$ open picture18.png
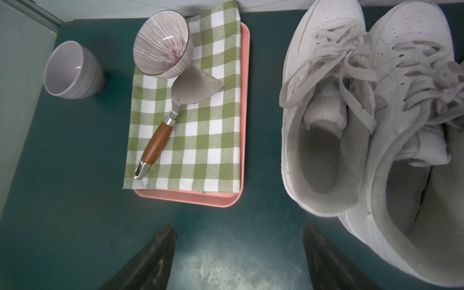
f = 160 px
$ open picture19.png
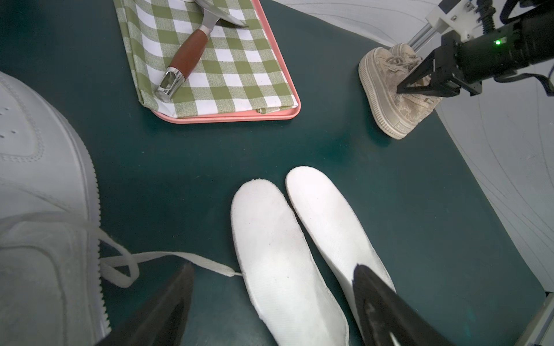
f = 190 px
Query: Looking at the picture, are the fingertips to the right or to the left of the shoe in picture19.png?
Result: left
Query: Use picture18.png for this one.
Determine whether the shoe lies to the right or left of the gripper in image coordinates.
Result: right
